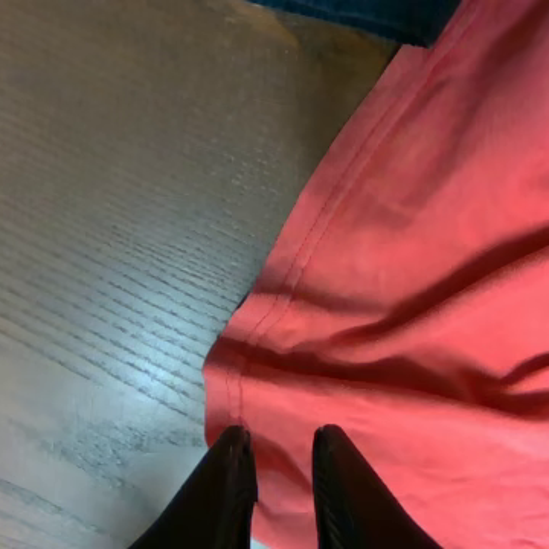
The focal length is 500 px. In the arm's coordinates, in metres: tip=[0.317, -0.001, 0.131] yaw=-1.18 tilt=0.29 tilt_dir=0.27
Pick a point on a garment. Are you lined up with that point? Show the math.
Garment: pixel (502, 313)
Going straight down, the gripper lands at: (271, 297)
Offset right in the image ≈ 0.112 m
Offset up in the image ≈ -0.007 m
Image right, in the arm's axes = (cos(yaw), sin(yaw)) = (cos(-1.18), sin(-1.18)) = (0.381, -0.925)
Image up, in the arm's axes = (-sin(yaw), cos(yaw)) = (0.925, 0.381)
Move = offset right · image right + offset up · image up = 0.112 · (0.381, -0.925) + (-0.007) · (0.925, 0.381) = (0.036, -0.106) m
Target = tip + move = (0.317, -0.001) + (0.036, -0.106) = (0.353, -0.107) m
Distance to move = √(0.036² + (-0.106)²) = 0.112 m
Lined up (within 0.02 m)? 0.112 ≥ 0.02, so no
